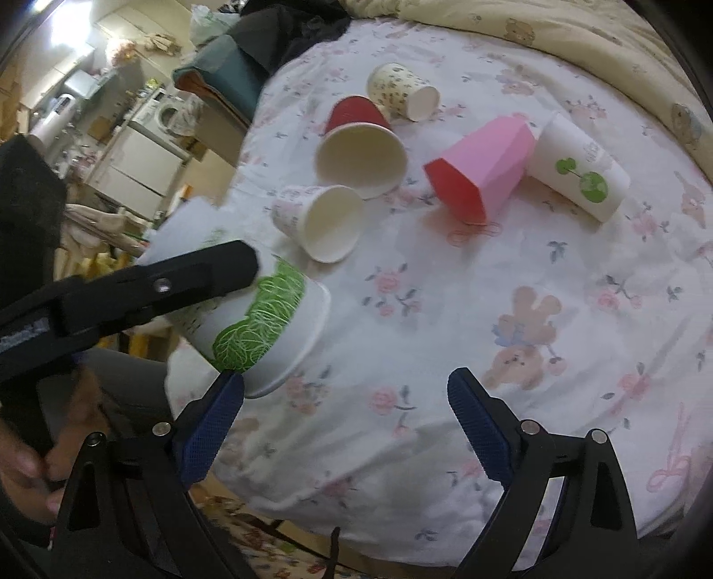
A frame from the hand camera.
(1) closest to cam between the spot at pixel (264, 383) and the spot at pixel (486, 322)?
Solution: The spot at pixel (264, 383).
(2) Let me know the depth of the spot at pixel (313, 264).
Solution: 27 cm.
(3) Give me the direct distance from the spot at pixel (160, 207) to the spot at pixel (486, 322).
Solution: 270 cm.
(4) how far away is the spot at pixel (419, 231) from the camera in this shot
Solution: 23 cm.
